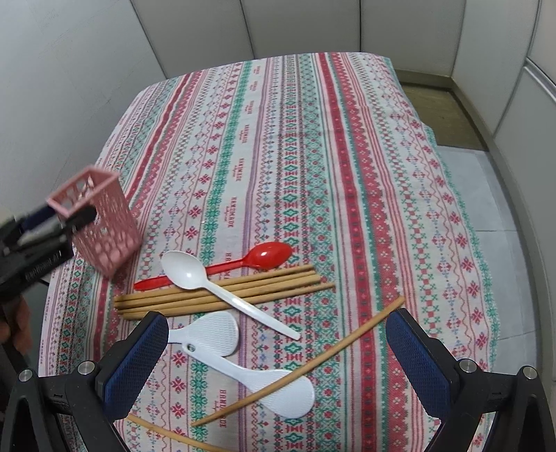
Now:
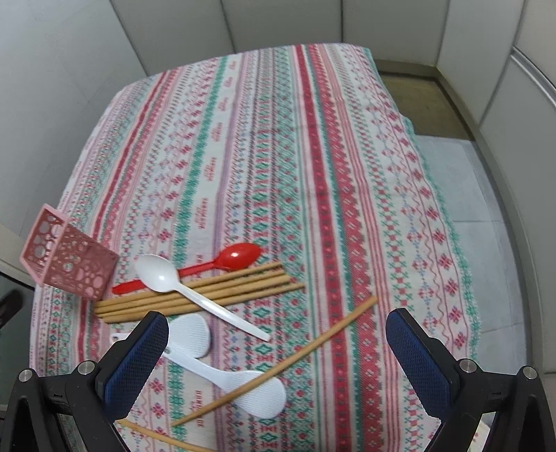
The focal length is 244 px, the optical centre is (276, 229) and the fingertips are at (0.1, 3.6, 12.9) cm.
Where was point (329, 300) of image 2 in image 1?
[358, 300]
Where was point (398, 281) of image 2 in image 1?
[424, 282]
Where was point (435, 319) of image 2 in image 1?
[458, 319]
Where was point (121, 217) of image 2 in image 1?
[145, 214]
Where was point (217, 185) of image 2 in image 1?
[246, 185]
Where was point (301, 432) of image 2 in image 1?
[327, 432]
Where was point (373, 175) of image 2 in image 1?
[399, 180]
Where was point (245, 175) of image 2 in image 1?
[274, 176]
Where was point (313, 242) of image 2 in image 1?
[343, 243]
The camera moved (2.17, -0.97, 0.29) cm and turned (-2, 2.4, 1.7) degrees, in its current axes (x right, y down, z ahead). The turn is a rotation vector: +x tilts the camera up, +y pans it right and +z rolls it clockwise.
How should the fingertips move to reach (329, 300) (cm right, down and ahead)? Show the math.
Same point in image 1: (358, 300)
Lens distortion: too large to triangulate
Depth by eye ≈ 22.1 cm
Right of the camera ≈ 5.0 cm
Down from the camera ≈ 6.7 cm
From the fingertips = (right, down, depth) - fingertips = (5.0, 6.7, 22.1) - (0.1, 3.6, 12.9) = (4.9, 3.1, 9.2) cm
Between the fingers? no
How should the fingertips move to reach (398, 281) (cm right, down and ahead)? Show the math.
Same point in image 1: (424, 282)
Lens distortion: too large to triangulate
Depth by eye ≈ 21.6 cm
Right of the camera ≈ 12.0 cm
Down from the camera ≈ 5.1 cm
From the fingertips = (right, down, depth) - fingertips = (12.0, 5.1, 21.6) - (0.1, 3.6, 12.9) = (11.9, 1.5, 8.7) cm
Between the fingers? no
